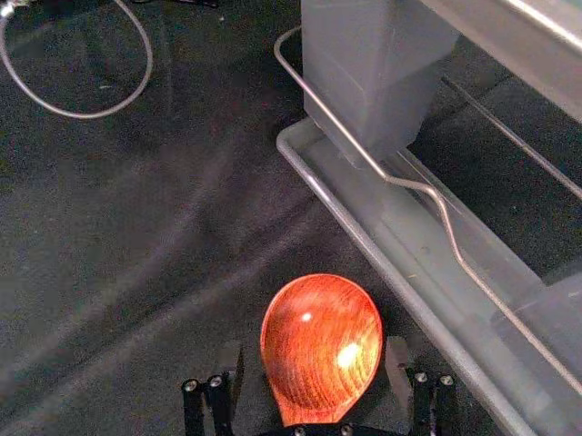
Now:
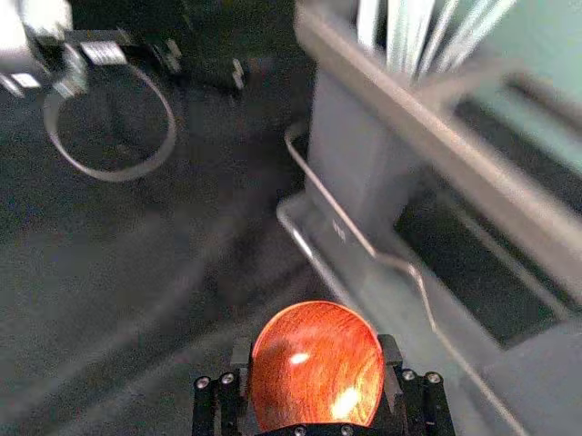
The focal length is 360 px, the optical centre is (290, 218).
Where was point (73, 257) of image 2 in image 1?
[59, 209]
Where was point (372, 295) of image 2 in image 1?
[388, 228]
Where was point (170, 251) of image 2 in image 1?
[161, 194]
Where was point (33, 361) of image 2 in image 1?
[30, 318]
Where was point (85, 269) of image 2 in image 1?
[74, 221]
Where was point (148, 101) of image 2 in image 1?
[125, 28]
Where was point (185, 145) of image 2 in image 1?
[170, 75]
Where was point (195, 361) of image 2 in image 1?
[196, 310]
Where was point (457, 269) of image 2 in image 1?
[489, 191]
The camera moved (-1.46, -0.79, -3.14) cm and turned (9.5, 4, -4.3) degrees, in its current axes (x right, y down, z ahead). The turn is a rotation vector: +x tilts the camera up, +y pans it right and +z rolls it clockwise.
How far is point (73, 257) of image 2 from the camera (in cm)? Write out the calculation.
In image 1: (59, 209)
Lens distortion: small
Corrected for the turn = (59, 209) rotated by (-9.5, -4, 4.3) degrees = (19, 251)
Disparity in x = 19 - 73 = -54 px
Pixels from centre = 19 - 290 = -271 px
Depth = (focal length * move right - pixels from centre * move ahead) / disparity = (360 * (-1.46) - (-271) * (-3.14)) / (-54) = (-525.6 - 850.94) / (-54) = -1376.54 / (-54) = 25.5 cm
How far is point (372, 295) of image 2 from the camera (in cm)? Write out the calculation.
In image 1: (388, 228)
Lens distortion: small
Corrected for the turn = (388, 228) rotated by (-9.5, -4, 4.3) degrees = (360, 294)
Disparity in x = 360 - 372 = -12 px
Pixels from centre = 360 - 290 = 70 px
Depth = (focal length * move right - pixels from centre * move ahead) / disparity = (360 * (-1.46) - 70 * (-3.14)) / (-12) = (-525.6 - (-219.8)) / (-12) = -305.8 / (-12) = 25.5 cm
